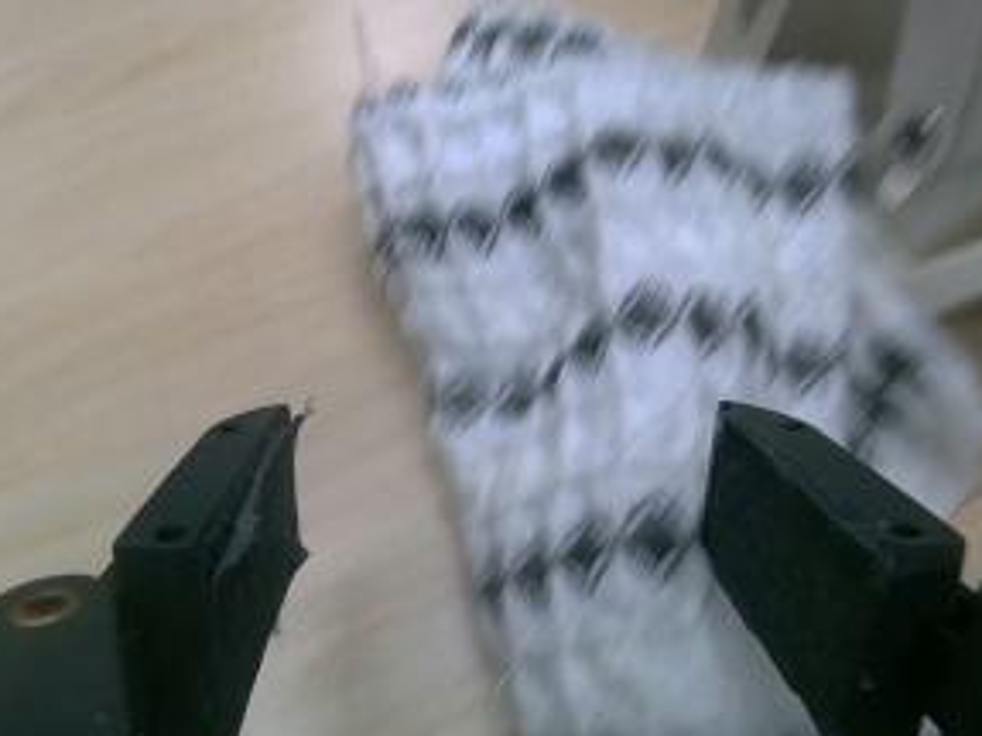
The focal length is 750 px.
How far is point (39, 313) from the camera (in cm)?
16.7
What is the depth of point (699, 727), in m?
0.096
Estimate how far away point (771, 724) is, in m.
0.096
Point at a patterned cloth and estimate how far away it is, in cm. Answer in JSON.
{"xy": [634, 278], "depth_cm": 14.4}
